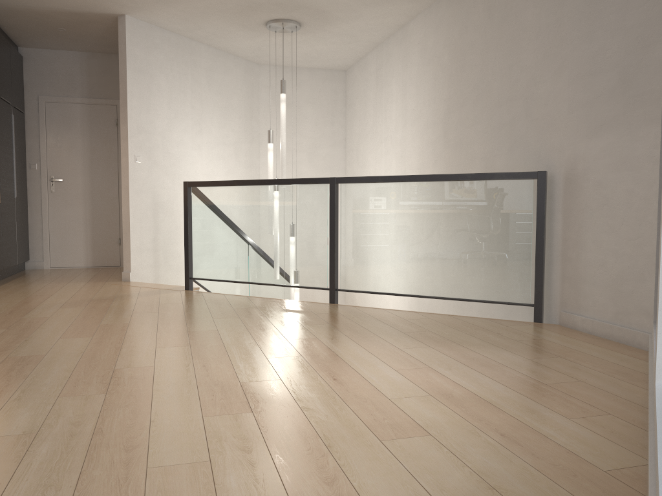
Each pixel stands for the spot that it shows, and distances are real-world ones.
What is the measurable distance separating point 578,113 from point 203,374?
271cm

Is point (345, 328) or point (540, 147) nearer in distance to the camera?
point (345, 328)

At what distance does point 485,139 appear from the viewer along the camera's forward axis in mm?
4583

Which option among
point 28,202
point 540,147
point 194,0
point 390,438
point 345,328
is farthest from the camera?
point 28,202

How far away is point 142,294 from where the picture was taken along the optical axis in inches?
198

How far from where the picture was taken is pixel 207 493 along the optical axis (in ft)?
4.96

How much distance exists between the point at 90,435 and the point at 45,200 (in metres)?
6.01

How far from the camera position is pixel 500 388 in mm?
2403

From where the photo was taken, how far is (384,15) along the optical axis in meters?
5.77

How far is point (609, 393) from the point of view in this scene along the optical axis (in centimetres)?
234

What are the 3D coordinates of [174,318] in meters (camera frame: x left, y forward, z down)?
(1.07, 3.94, 0.48)

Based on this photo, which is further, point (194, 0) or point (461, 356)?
point (194, 0)

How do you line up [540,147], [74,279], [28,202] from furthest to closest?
[28,202] → [74,279] → [540,147]

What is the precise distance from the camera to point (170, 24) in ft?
19.8

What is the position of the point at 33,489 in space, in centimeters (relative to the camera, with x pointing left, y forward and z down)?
(79, 153, 64)

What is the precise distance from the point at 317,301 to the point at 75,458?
21.2 feet

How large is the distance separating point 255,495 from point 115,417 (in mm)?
803

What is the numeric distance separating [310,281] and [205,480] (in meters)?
3.12

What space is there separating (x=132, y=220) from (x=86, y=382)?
368 centimetres

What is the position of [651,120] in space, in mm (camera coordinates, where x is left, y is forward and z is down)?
(-1685, 3016, -672)

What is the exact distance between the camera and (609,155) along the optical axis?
130 inches

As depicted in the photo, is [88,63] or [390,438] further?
[88,63]

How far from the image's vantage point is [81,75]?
7.13m
